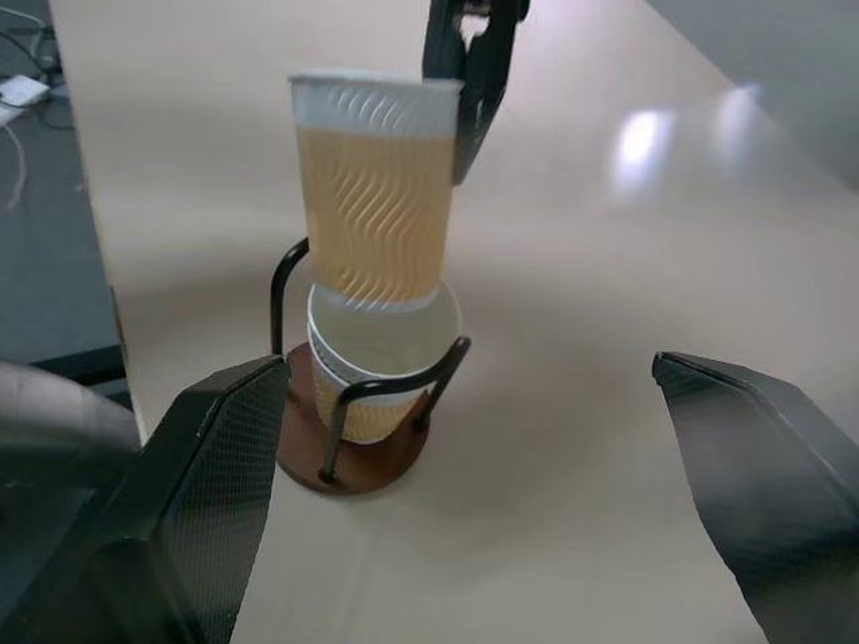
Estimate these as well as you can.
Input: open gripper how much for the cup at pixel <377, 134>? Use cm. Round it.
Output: roughly 5cm
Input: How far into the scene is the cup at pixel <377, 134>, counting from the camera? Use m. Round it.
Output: roughly 0.17m
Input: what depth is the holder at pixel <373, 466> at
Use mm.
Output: roughly 313mm
